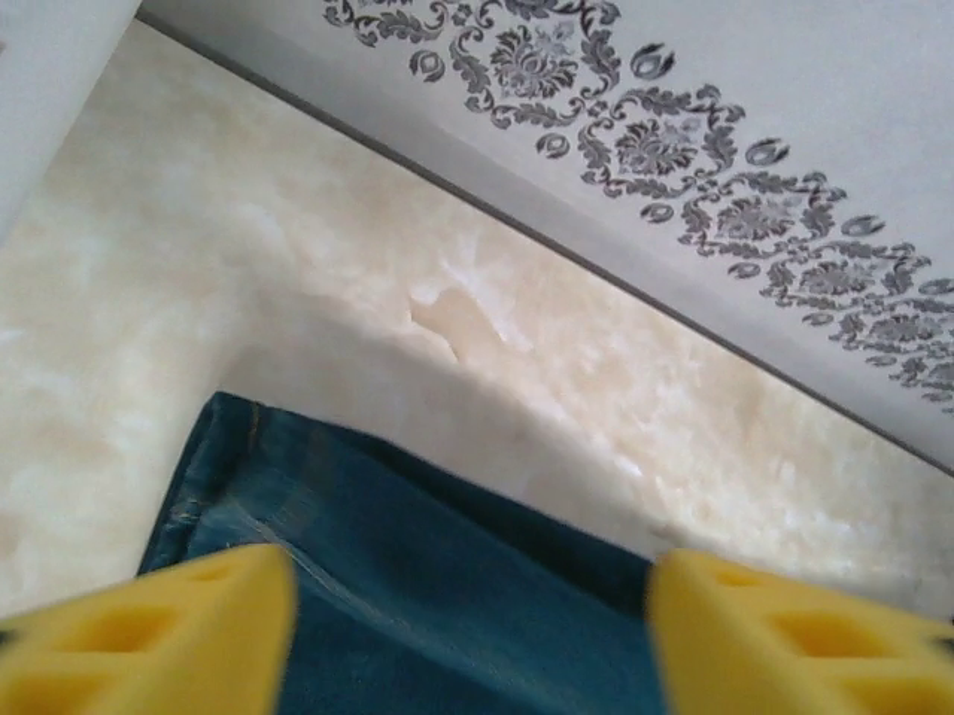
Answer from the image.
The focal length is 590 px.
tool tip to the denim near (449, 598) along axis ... 3.7 in
